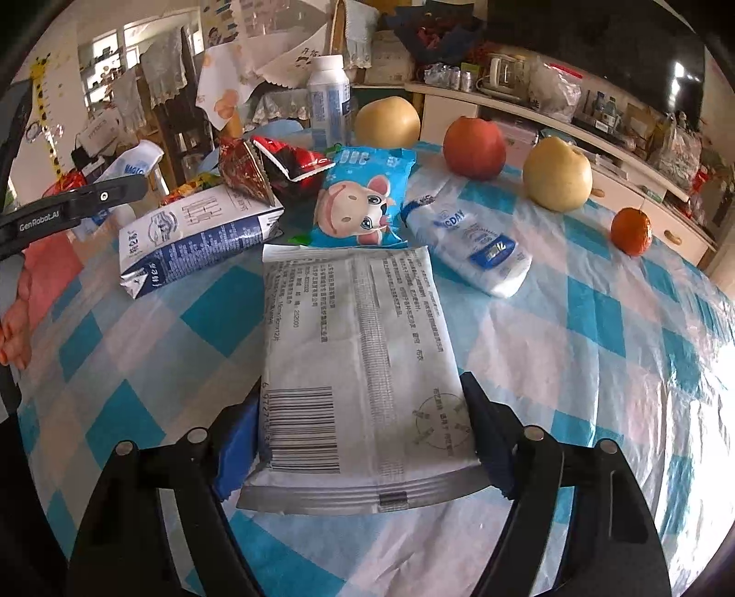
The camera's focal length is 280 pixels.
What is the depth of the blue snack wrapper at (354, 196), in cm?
18.7
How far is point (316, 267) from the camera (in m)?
0.135
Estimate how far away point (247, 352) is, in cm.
13.9
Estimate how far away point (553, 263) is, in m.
0.185
